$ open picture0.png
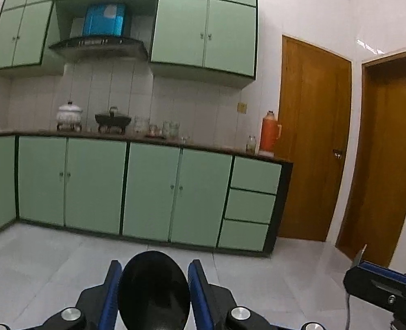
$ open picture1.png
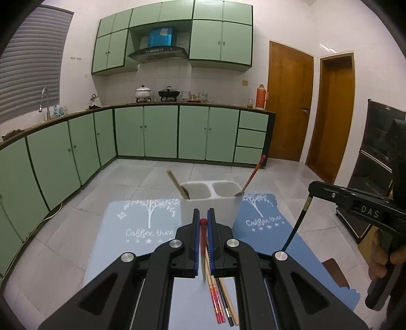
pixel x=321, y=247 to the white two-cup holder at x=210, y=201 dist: 117 centimetres
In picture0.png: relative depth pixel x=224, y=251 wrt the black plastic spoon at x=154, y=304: 176 centimetres
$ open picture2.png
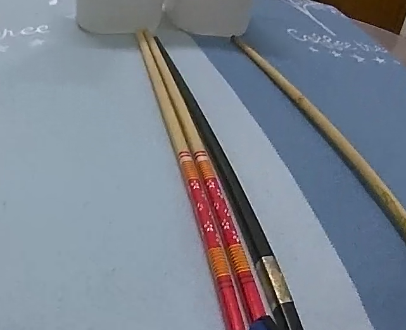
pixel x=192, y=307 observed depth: 13 centimetres
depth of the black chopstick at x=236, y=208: 16 centimetres
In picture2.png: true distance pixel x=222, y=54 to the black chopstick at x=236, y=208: 15 centimetres
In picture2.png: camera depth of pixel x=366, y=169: 20 centimetres
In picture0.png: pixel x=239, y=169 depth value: 175 centimetres
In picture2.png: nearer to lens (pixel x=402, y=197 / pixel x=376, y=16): pixel x=402, y=197
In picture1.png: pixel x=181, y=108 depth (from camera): 174 centimetres
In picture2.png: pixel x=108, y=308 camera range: 12 centimetres
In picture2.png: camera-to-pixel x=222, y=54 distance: 28 centimetres
